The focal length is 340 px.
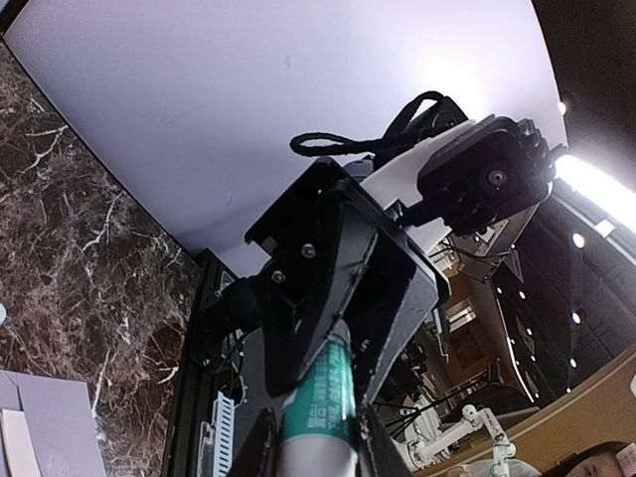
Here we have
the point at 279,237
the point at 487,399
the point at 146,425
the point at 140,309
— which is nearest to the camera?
the point at 279,237

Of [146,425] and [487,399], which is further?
[487,399]

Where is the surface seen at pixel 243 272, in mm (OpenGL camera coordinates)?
(-160, -80, -818)

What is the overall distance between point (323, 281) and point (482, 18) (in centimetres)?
71.9

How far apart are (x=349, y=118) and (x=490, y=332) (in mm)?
5820

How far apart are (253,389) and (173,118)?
21.67 inches

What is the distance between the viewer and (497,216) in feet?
0.415

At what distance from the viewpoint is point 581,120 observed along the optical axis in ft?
7.229

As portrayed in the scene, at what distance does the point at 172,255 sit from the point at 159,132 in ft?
0.814

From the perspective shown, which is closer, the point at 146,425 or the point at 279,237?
the point at 279,237

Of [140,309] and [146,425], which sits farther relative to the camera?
[140,309]

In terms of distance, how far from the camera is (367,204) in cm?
15.4

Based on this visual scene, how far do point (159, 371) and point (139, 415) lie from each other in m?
0.087

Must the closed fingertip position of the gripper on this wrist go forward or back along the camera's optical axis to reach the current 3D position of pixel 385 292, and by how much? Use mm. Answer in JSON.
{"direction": "forward", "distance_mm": 60}

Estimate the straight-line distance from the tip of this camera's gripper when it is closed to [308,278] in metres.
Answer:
0.070

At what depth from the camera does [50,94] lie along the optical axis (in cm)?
53.0

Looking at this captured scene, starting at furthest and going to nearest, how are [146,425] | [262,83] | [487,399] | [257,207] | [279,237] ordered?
1. [487,399]
2. [257,207]
3. [262,83]
4. [146,425]
5. [279,237]

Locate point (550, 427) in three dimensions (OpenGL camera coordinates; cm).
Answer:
(158.8, -124.2, -162.4)

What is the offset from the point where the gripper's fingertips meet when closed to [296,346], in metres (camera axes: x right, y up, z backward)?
(-0.007, 0.019, -0.016)

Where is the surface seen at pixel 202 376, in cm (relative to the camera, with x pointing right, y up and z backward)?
(-17.7, -22.5, -51.4)

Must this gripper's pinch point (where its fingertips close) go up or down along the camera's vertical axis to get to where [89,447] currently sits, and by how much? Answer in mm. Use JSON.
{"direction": "down", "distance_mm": 175}

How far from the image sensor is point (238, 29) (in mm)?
532

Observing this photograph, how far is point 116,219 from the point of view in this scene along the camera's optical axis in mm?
531

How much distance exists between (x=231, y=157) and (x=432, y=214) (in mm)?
578

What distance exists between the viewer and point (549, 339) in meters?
4.223

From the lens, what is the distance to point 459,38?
22.13 inches

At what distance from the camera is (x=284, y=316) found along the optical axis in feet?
0.462
